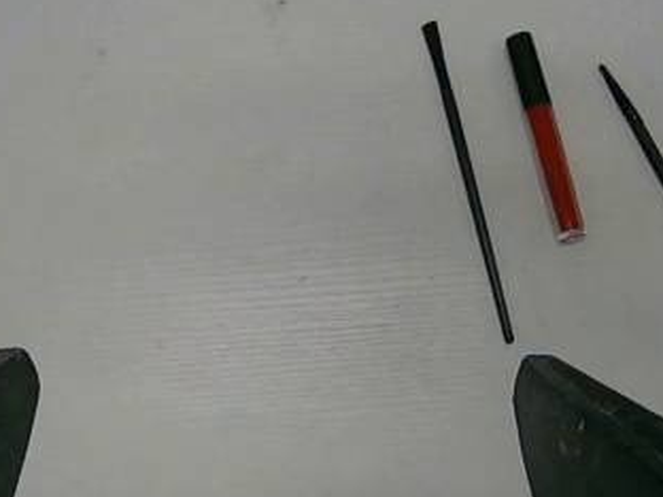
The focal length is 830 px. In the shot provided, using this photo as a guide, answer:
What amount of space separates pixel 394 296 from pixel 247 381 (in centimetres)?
7.9

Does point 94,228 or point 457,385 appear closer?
point 457,385

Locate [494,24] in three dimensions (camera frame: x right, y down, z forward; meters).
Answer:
(0.080, -0.111, 0.417)

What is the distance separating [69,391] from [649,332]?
0.269 meters

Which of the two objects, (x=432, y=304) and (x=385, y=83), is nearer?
(x=432, y=304)

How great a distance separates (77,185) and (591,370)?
259 millimetres

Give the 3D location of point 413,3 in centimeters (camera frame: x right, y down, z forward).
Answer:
(4.1, -12.3, 42.2)

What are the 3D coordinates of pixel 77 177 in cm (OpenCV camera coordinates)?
(-12.6, -3.5, 40.8)

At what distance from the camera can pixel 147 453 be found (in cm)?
37.6

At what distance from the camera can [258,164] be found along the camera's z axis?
0.406 m

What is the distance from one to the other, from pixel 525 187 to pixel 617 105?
0.061 m

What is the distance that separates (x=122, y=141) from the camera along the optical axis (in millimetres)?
412

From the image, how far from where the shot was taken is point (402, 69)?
0.414m

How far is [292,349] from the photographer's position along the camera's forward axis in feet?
1.261

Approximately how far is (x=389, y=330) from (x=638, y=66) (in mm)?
177

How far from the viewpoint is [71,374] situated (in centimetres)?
38.6

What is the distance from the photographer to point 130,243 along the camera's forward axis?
0.399m

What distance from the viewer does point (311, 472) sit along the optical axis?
371 mm

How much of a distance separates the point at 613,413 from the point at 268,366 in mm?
282

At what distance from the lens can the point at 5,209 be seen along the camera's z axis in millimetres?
406
